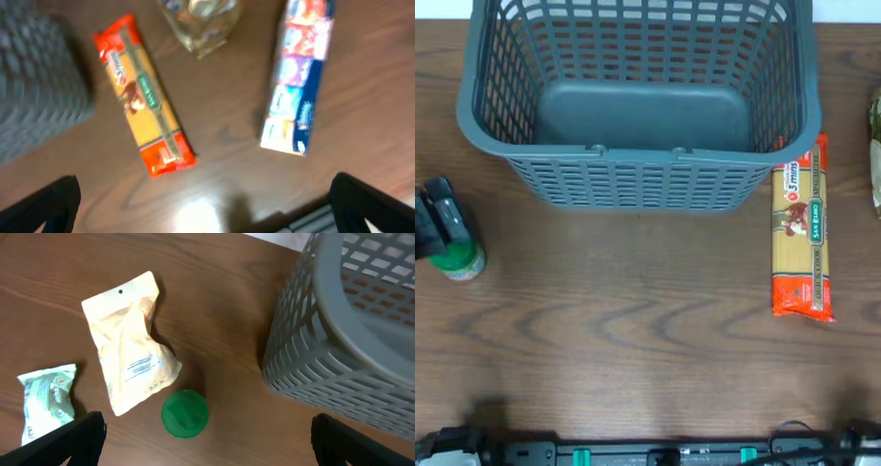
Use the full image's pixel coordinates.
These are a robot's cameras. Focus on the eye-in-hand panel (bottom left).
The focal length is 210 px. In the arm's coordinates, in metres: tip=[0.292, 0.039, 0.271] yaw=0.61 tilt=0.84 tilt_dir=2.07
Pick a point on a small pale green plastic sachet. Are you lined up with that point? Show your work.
Small pale green plastic sachet: pixel (48, 403)
Going straight down, the gripper lands at: (189, 430)
Gap right in the picture ≈ -0.204 m
Gap up in the picture ≈ 0.035 m
Picture right, in the arm's axes = (cos(yaw), sin(yaw)) = (cos(0.61), sin(0.61)) = (0.820, 0.573)
Picture up, in the arm's axes = (-sin(yaw), cos(yaw)) = (-0.573, 0.820)
Move = gap right × picture right + gap up × picture up = -0.204 × (0.820, 0.573) + 0.035 × (-0.573, 0.820) = (-0.187, -0.088) m
New position = tip + move = (0.292, 0.039) + (-0.187, -0.088) = (0.105, -0.049) m
Distance to move = √((-0.187)² + (-0.088)²) = 0.207 m
Lined up (within 0.02 m)? 0.207 ≥ 0.02, so no
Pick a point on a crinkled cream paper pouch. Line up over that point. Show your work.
Crinkled cream paper pouch: pixel (130, 343)
Going straight down, the gripper lands at: (189, 430)
Gap right in the picture ≈ -0.104 m
Gap up in the picture ≈ 0.140 m
Picture right, in the arm's axes = (cos(yaw), sin(yaw)) = (cos(0.61), sin(0.61)) = (0.820, 0.573)
Picture up, in the arm's axes = (-sin(yaw), cos(yaw)) = (-0.573, 0.820)
Move = gap right × picture right + gap up × picture up = -0.104 × (0.820, 0.573) + 0.140 × (-0.573, 0.820) = (-0.165, 0.055) m
New position = tip + move = (0.292, 0.039) + (-0.165, 0.055) = (0.127, 0.094) m
Distance to move = √((-0.165)² + 0.055²) = 0.174 m
Lined up before moving (within 0.02 m)? 0.174 ≥ 0.02, so no
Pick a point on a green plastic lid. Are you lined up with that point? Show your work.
Green plastic lid: pixel (184, 414)
Going straight down, the gripper lands at: (189, 430)
Gap right in the picture ≈ -0.006 m
Gap up in the picture ≈ 0.020 m
Picture right, in the arm's axes = (cos(yaw), sin(yaw)) = (cos(0.61), sin(0.61)) = (0.820, 0.573)
Picture up, in the arm's axes = (-sin(yaw), cos(yaw)) = (-0.573, 0.820)
Move = gap right × picture right + gap up × picture up = -0.006 × (0.820, 0.573) + 0.020 × (-0.573, 0.820) = (-0.016, 0.013) m
New position = tip + move = (0.292, 0.039) + (-0.016, 0.013) = (0.276, 0.052) m
Distance to move = √((-0.016)² + 0.013²) = 0.021 m
Lined up (within 0.02 m)? 0.021 ≥ 0.02, so no
